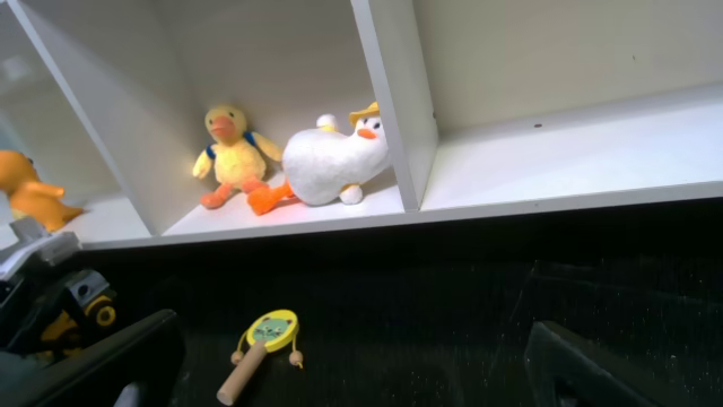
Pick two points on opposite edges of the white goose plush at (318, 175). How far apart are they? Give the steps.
True size ≈ 7.5 cm
Opposite edges: (307, 130), (325, 202)
Apparent size = √((325 − 307)² + (202 − 130)²) = 74 px
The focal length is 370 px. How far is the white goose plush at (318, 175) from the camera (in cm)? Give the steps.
Distance = focal length × true size ÷ apparent size = 370 × 7.5 ÷ 74 = 37.5 cm
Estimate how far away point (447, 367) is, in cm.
27.5
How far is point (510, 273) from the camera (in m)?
0.34
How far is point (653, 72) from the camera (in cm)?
39.0
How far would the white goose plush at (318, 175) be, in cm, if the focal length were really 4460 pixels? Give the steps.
Distance = focal length × true size ÷ apparent size = 4460 × 7.5 ÷ 74 = 452.0 cm
